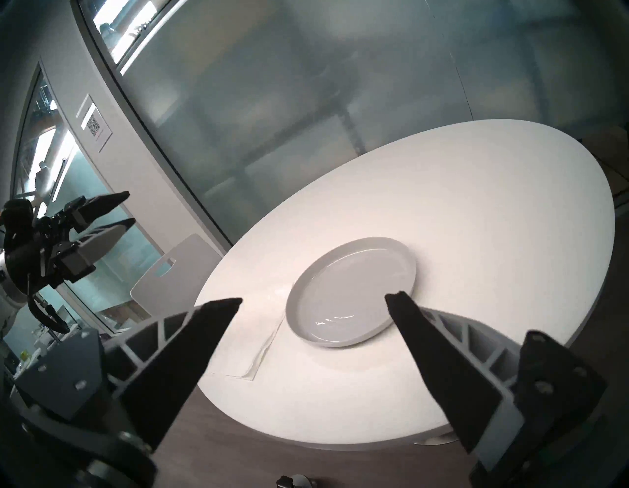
Q1. Judging from the image, how far is the napkin at (248,340) from the spot at (143,106), in metres? Reply in plain English.
A1. Somewhere around 1.333 m.

Q2. How far are the plate at (350,293) and the spot at (319,474) from each other, in metres? Reply in plain English.
A2. 0.864 m

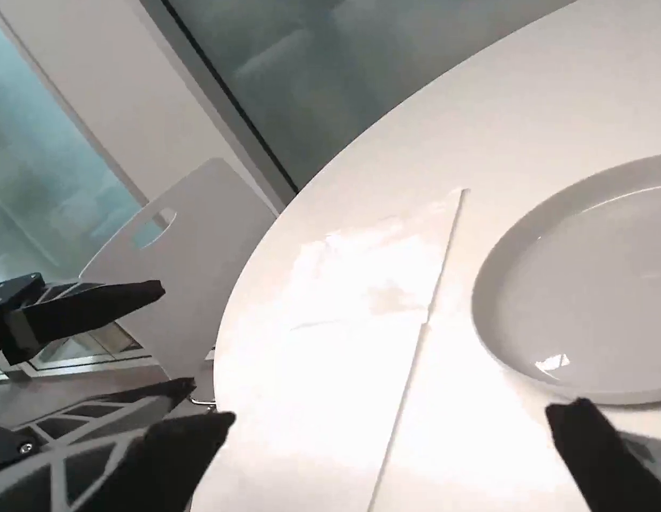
Q3. Judging from the image, how far is the plate at (656,276) from the spot at (443,352), in metres? Reply in plain English.
A3. Somewhere around 0.126 m.

Q4. How far are the spot at (613,126) and the spot at (475,132) from each other, in metres? Reply in plain English.
A4. 0.177 m

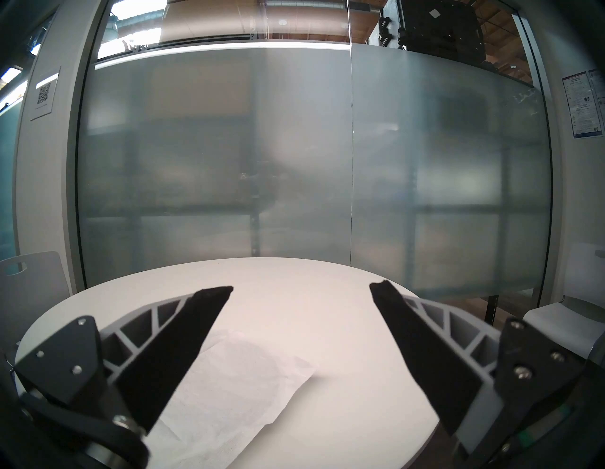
Q5. Judging from the image, how far is the spot at (458,268) from the spot at (245,30), in metres? Reply in plain English.
A5. Somewhere around 1.652 m.

Q6. How far are the spot at (477,258) and the napkin at (236,390) from each other, in metres? Reply in plain English.
A6. 1.325 m

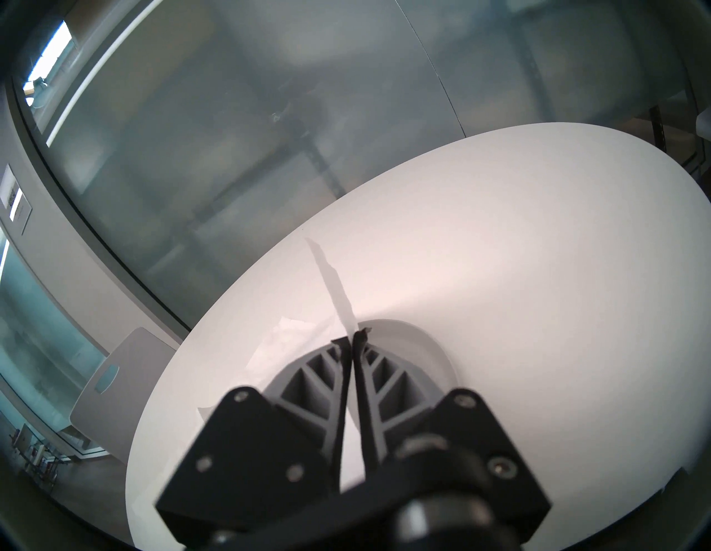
Q7. Judging from the image, how far is the spot at (580,457) from the plate at (419,342), in metres? Reply in plain English.
A7. Somewhere around 0.125 m.

Q8. How far are the spot at (198,300) and the spot at (575,315) from each other, in metres? Reply in plain English.
A8. 1.270 m

